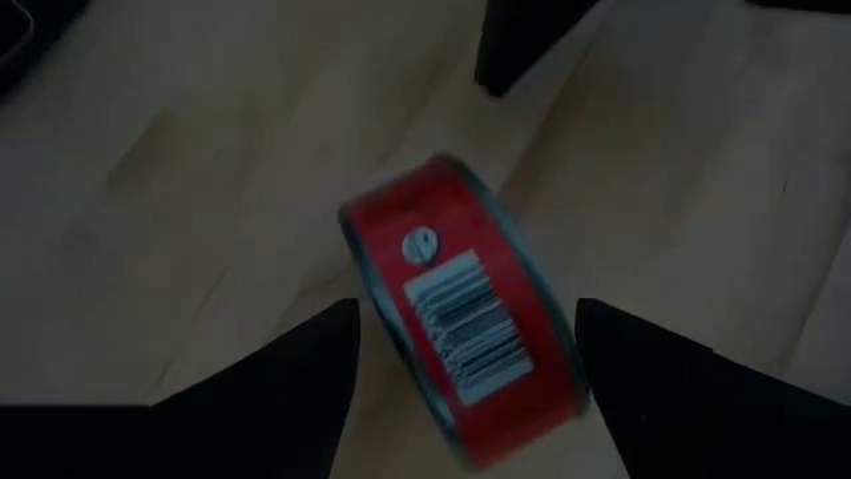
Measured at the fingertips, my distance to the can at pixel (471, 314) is 12mm.
